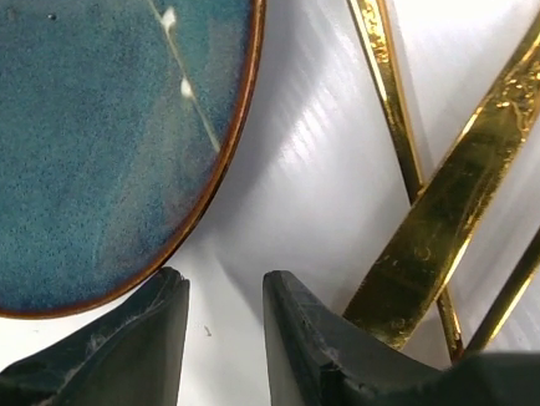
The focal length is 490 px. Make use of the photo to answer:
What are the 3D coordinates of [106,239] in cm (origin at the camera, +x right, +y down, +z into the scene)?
(-5.3, 1.2, 15.5)

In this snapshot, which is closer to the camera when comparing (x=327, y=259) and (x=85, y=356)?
(x=85, y=356)

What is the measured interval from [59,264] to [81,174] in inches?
1.27

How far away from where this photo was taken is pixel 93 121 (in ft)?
0.498

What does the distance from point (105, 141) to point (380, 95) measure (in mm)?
84

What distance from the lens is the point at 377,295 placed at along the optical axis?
14.0cm

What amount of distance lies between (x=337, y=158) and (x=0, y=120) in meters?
0.117

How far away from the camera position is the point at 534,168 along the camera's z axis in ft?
0.405

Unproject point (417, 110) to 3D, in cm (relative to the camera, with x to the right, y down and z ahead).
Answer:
(3.8, -2.3, 12.8)

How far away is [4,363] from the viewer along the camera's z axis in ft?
0.720

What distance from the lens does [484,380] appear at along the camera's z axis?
0.033 meters

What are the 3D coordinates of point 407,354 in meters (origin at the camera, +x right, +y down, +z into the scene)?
(0.042, 0.046, 0.149)

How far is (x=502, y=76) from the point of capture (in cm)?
11.7

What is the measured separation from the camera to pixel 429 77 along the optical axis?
0.409ft

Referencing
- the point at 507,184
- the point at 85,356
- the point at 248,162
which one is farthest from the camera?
the point at 248,162

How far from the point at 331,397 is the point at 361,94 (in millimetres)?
94

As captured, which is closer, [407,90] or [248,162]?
[407,90]

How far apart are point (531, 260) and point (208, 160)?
0.290 feet

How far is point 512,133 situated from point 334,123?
1.70 inches

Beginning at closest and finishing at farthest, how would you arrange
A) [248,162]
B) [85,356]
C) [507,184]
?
[85,356] < [507,184] < [248,162]

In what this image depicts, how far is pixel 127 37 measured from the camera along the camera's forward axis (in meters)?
0.140

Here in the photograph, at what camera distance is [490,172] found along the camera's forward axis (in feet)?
0.399

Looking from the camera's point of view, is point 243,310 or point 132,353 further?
point 243,310
